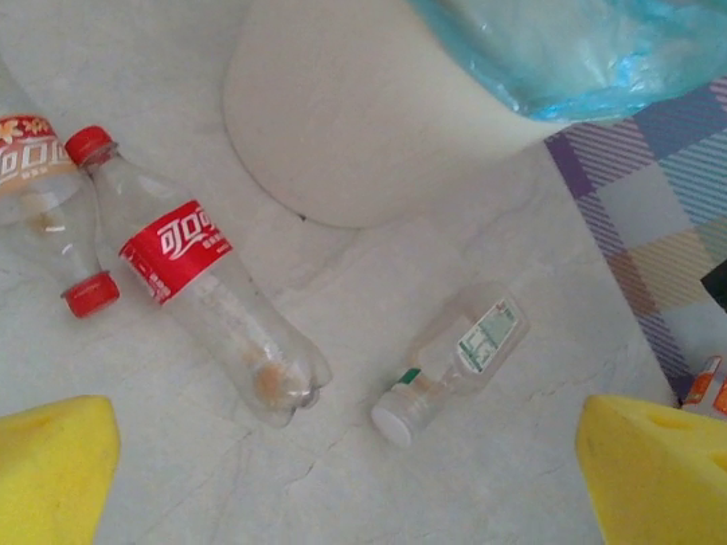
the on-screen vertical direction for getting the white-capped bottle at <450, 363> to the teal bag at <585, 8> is up
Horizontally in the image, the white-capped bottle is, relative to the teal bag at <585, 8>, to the left.
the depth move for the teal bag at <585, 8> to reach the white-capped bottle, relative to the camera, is farther
